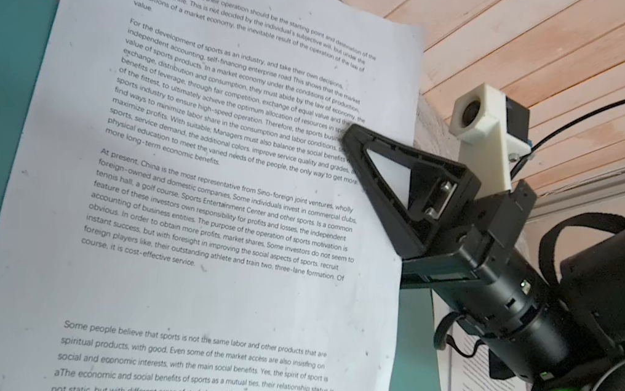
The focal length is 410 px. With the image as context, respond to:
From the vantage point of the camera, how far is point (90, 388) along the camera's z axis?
0.181 metres

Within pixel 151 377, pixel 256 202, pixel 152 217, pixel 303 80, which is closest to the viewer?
pixel 151 377

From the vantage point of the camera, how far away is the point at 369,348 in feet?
0.829

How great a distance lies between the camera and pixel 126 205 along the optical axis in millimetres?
218

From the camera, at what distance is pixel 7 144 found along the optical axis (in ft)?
0.622

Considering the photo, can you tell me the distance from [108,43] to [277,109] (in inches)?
3.88

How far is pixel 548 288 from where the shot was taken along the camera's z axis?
262 millimetres

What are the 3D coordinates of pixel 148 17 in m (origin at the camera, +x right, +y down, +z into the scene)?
(-0.098, -0.098, 0.259)

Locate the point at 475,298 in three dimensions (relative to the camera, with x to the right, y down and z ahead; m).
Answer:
(0.101, 0.060, 0.248)

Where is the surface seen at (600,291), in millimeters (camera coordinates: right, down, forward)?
(170, 53, 235)

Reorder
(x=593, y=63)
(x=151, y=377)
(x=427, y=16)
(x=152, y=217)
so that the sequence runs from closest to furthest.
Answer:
(x=151, y=377)
(x=152, y=217)
(x=427, y=16)
(x=593, y=63)

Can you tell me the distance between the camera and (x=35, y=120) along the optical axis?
202 millimetres

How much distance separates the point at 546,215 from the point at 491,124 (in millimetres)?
696

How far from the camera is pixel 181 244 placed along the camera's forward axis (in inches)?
8.89

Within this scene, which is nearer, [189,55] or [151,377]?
[151,377]

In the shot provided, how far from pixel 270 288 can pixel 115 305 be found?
0.081m

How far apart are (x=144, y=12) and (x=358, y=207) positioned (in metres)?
0.168

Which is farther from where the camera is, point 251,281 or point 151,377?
point 251,281

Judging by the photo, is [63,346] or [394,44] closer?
[63,346]

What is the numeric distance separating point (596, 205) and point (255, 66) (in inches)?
32.22

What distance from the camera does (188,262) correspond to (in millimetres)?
225

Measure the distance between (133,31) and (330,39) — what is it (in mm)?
120

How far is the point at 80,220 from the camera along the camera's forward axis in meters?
0.201
